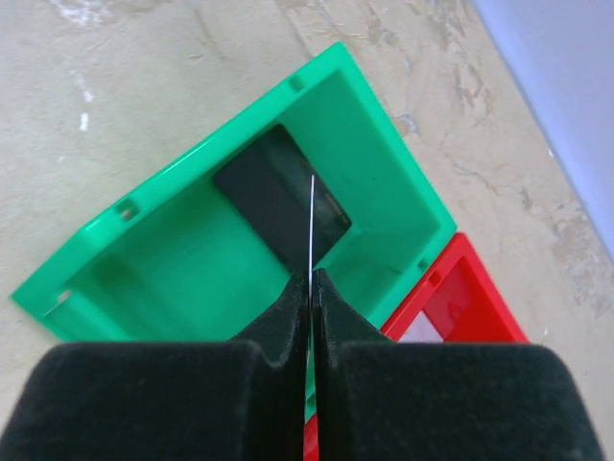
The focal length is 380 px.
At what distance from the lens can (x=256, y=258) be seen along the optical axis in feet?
0.77

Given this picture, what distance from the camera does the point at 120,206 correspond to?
5.22 inches

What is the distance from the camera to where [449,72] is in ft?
1.07

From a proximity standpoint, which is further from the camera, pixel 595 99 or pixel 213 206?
pixel 595 99

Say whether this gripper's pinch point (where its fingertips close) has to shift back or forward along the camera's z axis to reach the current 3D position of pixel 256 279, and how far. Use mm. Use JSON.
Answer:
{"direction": "forward", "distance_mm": 86}

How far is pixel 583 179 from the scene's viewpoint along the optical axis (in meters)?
0.42

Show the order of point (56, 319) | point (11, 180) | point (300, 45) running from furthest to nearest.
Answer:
point (300, 45)
point (11, 180)
point (56, 319)

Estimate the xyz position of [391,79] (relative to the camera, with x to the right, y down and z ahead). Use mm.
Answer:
(62, -123, 294)

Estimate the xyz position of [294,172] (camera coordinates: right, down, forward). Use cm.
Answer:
(-1.2, -4.1, 24.4)

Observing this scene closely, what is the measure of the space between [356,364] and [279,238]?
0.21 metres

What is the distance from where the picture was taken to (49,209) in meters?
0.19

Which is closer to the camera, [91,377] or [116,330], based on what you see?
[91,377]

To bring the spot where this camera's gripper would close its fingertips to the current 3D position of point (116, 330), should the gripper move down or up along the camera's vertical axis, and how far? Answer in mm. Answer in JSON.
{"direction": "down", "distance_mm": 25}

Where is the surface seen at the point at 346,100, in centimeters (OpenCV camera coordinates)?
(1.7, -6.7, 18.7)

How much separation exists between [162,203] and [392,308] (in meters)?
0.12

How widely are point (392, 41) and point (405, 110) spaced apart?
5.5cm

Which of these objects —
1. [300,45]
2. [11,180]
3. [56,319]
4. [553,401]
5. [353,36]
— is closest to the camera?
[553,401]

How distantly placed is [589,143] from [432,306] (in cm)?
27.8

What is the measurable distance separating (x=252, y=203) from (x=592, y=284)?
0.41 m

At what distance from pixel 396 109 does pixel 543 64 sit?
19.1cm

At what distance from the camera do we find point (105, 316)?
0.16 meters

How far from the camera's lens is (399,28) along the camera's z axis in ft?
0.98

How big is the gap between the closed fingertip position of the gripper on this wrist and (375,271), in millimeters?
76

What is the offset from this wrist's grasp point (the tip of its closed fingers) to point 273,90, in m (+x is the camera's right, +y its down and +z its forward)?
(-0.016, -0.078, 0.011)

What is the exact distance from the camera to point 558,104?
15.12 inches

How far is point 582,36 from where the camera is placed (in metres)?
0.33

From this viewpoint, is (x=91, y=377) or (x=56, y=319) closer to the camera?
(x=91, y=377)
